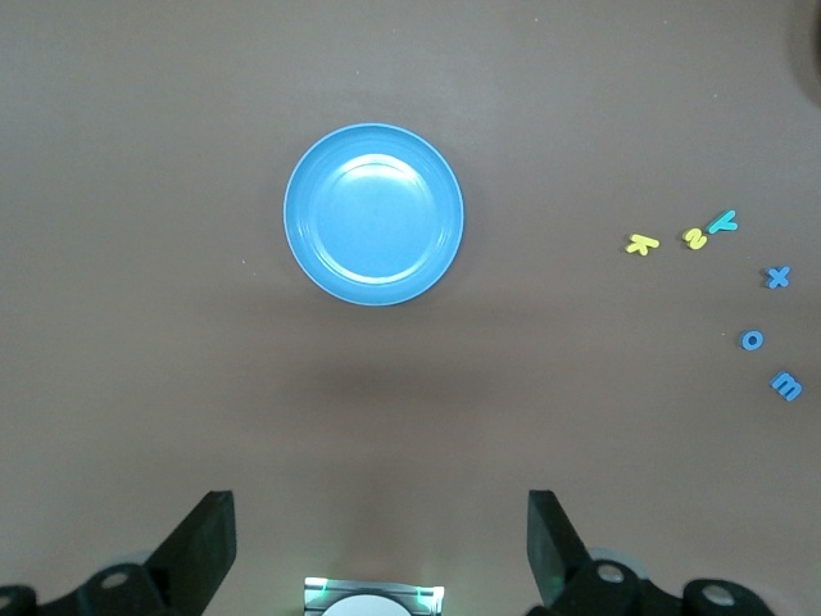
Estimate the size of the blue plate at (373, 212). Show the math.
Actual span ≈ 19.8 cm
Edges: (374, 123), (374, 306)
Apparent span = 306 − 123 = 183 px
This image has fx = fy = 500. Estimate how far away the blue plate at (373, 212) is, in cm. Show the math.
Distance from the camera = focal length × actual span ÷ apparent span = 500 × 19.8 ÷ 183 = 54.1 cm
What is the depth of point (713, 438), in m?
0.64
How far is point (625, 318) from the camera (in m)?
0.60
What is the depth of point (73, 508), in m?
0.66
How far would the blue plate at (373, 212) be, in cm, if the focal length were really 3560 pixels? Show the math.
Distance from the camera = focal length × actual span ÷ apparent span = 3560 × 19.8 ÷ 183 = 385.2 cm
